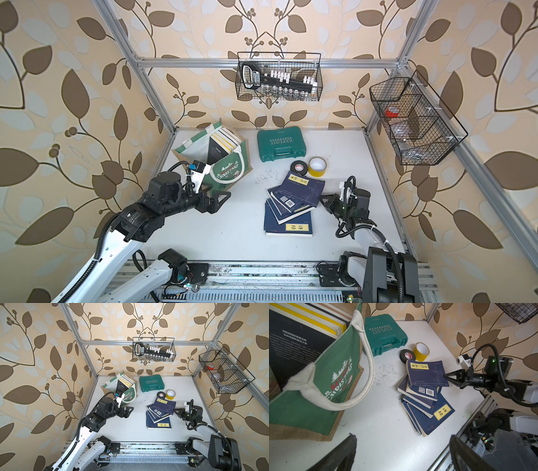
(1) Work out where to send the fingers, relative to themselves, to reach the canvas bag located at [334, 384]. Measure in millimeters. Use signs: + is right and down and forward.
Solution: [-128, -12, 97]
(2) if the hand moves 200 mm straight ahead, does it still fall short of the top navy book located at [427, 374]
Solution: Yes.
